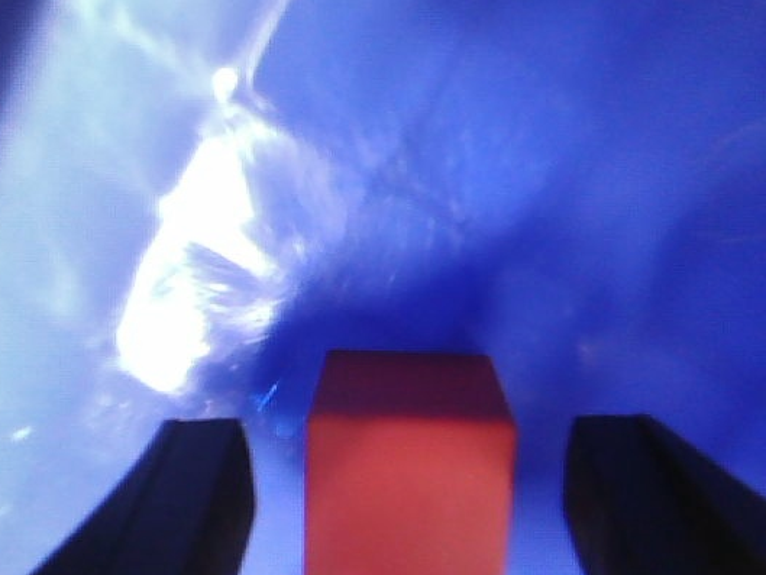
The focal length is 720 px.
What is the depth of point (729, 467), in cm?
17.2
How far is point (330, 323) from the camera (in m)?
0.164
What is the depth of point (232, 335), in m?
0.164
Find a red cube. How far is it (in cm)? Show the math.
Position in the image: (413, 436)
Edges: (305, 474), (511, 480)
Apparent size = sqrt((511 - 305)^2 + (480 - 474)^2) = 206 px
Real size: about 3.5 cm
Distance from the camera = focal length * real size / apparent size = 720 * 3.5 / 206 = 12.2 cm
